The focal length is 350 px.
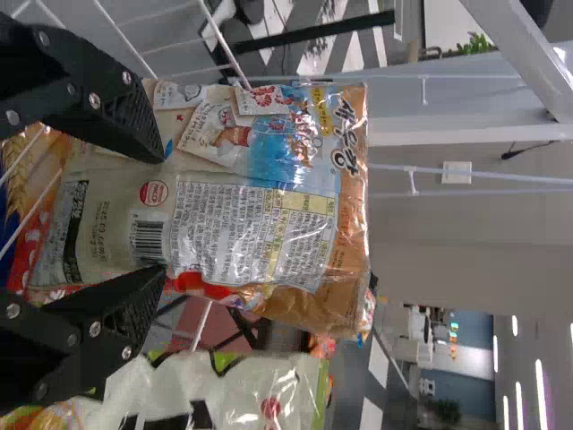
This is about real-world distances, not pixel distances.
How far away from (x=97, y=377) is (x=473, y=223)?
1.515m

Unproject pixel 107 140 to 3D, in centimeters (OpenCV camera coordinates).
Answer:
(-7.6, -3.0, 14.6)

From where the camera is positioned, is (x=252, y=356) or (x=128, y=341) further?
(x=252, y=356)

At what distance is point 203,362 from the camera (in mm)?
182

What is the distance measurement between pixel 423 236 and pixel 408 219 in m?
0.094

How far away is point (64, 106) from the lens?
0.361ft

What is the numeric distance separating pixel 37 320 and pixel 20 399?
20mm

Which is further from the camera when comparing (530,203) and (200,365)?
(530,203)

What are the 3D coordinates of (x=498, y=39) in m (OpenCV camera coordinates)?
(0.105, -0.088, 0.177)

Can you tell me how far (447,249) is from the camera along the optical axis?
148.6 cm

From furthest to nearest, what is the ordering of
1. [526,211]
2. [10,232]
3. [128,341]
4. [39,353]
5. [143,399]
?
1. [526,211]
2. [10,232]
3. [143,399]
4. [128,341]
5. [39,353]

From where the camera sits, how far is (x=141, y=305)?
0.444 ft

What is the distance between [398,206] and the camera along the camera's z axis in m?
1.576

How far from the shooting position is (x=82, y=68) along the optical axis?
4.50 inches

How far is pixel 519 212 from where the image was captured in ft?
4.373

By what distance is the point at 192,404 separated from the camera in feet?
0.537

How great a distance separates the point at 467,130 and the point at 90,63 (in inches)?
8.39

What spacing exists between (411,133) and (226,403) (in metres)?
0.199

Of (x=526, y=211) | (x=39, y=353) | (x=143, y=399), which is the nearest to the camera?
(x=39, y=353)

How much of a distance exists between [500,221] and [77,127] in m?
1.517

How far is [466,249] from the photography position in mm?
1443

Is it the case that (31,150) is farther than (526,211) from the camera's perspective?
No

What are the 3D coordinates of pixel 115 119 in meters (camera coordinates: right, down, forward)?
(-0.067, -0.036, 0.135)
